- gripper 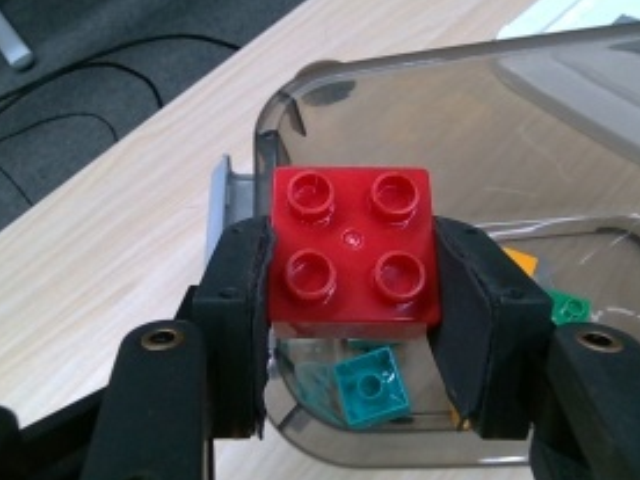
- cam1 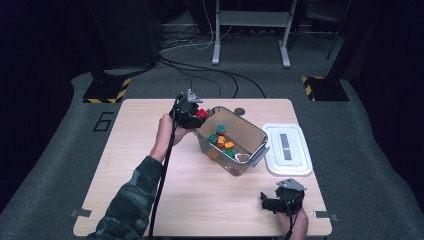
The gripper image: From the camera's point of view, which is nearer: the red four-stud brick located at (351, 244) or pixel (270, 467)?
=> the red four-stud brick located at (351, 244)
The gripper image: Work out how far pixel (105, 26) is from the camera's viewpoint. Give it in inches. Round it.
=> 58 inches
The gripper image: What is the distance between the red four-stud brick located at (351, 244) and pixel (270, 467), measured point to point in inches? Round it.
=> 8 inches
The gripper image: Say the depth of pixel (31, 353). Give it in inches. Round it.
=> 12 inches
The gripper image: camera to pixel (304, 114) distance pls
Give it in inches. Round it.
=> 9 inches
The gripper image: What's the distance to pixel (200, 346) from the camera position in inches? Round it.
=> 3 inches
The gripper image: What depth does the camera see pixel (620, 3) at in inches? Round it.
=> 15 inches
